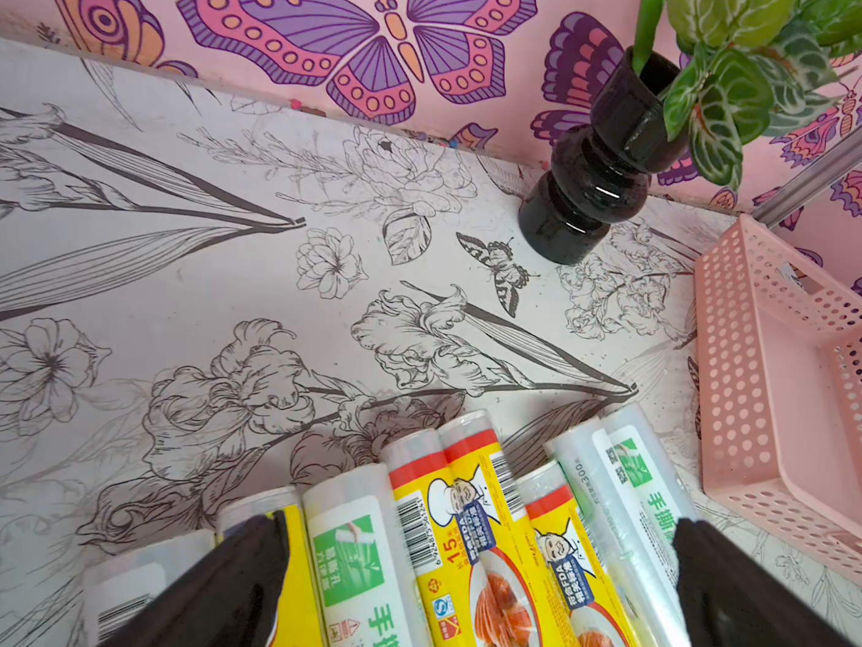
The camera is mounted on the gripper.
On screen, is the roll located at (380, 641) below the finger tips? yes
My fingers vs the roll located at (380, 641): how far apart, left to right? 4.8 cm to the left
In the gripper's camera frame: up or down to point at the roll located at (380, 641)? down
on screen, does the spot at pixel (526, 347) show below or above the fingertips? above
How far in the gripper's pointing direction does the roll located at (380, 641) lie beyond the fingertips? 4.5 cm
